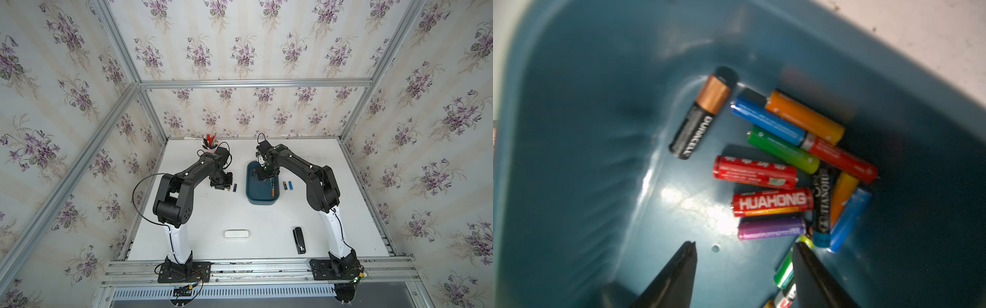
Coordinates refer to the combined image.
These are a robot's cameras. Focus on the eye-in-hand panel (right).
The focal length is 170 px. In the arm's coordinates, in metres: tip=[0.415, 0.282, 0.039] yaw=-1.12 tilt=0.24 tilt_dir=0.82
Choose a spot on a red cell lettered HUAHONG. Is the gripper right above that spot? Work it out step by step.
Red cell lettered HUAHONG: at (771, 201)
Spot straight below the gripper: (742, 230)
Offset right in the image ≈ 0.016 m
Offset up in the image ≈ 0.022 m
Image right, in the arm's axes = (cos(yaw), sin(yaw)) = (cos(-1.12), sin(-1.12)) = (0.436, -0.900)
Image up, in the arm's axes = (-sin(yaw), cos(yaw)) = (0.900, 0.436)
Move = offset right × image right + offset up × image up = 0.016 × (0.436, -0.900) + 0.022 × (0.900, 0.436) = (0.027, -0.005) m
Target = tip + move = (0.415, 0.282) + (0.027, -0.005) = (0.442, 0.277) m
Length of the move = √(0.027² + (-0.005)²) = 0.027 m
Lined up (within 0.02 m)? 0.027 ≥ 0.02, so no
